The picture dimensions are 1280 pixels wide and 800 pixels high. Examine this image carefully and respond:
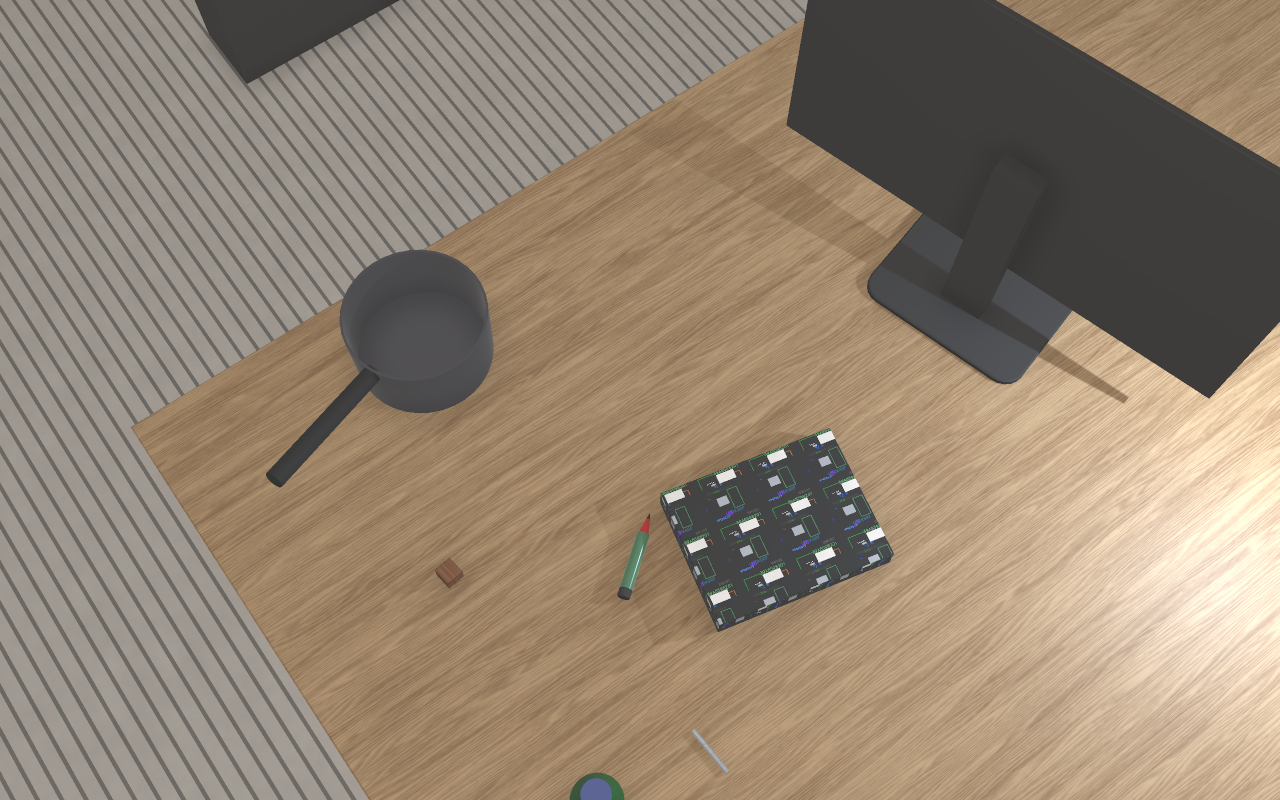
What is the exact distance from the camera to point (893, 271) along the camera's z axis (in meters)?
1.698

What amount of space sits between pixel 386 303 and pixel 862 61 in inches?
24.93

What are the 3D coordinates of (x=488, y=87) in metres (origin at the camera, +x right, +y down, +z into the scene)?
(-0.309, -0.637, 2.801)

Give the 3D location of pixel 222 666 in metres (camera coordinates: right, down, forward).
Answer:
(-0.700, 0.447, 2.302)

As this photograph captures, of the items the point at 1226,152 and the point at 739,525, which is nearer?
the point at 1226,152

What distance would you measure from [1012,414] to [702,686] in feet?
1.624

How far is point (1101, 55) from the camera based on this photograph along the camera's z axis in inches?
72.86

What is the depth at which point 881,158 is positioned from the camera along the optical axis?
5.261 feet

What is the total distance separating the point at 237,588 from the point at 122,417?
1088 millimetres

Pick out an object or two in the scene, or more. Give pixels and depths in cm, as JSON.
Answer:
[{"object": "monitor", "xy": [1040, 189], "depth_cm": 142.9}, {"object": "pot", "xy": [406, 339], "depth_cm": 166.1}]

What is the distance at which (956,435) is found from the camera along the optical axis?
161.7 cm

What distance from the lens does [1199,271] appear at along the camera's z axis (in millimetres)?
1388

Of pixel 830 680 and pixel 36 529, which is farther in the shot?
pixel 36 529

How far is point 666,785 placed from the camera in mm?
1448

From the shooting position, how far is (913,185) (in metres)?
1.601

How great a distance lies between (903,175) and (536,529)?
1.938ft

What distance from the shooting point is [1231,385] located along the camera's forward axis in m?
1.647

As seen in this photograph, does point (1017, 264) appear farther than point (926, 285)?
No
